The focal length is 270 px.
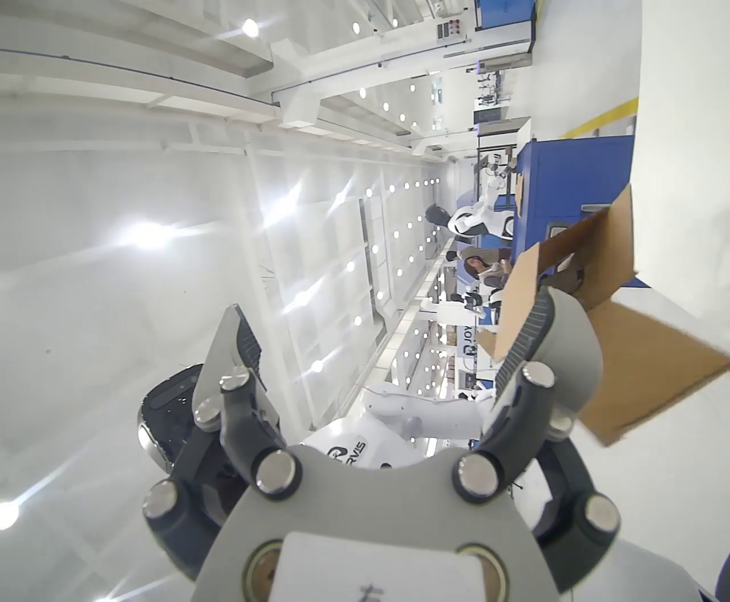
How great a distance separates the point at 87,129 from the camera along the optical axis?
9.343ft

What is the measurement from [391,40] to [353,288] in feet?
14.855

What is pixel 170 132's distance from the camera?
3546mm

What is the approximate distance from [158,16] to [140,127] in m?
1.316

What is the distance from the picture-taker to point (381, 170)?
7.032m

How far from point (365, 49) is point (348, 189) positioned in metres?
2.486

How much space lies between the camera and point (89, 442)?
8.989 feet

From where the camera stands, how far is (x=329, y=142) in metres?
5.762

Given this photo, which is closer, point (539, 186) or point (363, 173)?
point (539, 186)

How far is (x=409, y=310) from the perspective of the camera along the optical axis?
293.07 inches

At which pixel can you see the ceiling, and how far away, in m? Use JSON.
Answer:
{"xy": [142, 171], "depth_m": 3.286}

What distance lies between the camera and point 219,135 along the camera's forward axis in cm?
406.5

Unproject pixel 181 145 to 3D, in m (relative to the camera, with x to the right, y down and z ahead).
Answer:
(-2.721, -2.027, 3.630)

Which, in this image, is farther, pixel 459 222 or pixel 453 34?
pixel 453 34

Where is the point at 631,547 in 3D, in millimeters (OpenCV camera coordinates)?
(402, 407, 390)

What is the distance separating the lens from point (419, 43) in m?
4.384

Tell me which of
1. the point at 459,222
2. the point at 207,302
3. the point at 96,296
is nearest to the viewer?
the point at 459,222

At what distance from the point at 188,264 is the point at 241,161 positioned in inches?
75.03
